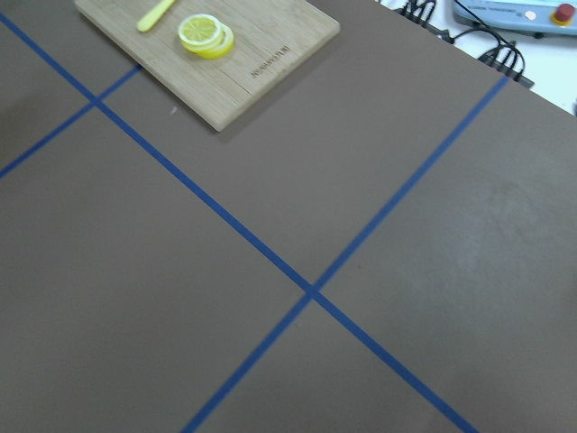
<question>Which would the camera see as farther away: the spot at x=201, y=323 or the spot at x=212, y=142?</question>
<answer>Probably the spot at x=212, y=142.</answer>
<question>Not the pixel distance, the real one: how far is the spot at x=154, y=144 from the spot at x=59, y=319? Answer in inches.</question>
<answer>Close to 9.5 in.</answer>
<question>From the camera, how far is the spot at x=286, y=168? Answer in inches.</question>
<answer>Close to 20.8 in.</answer>
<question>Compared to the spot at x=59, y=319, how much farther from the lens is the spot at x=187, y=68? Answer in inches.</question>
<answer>Around 5.0 in deeper.</answer>
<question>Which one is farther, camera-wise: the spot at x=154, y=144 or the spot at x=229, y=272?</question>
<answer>That's the spot at x=154, y=144.</answer>
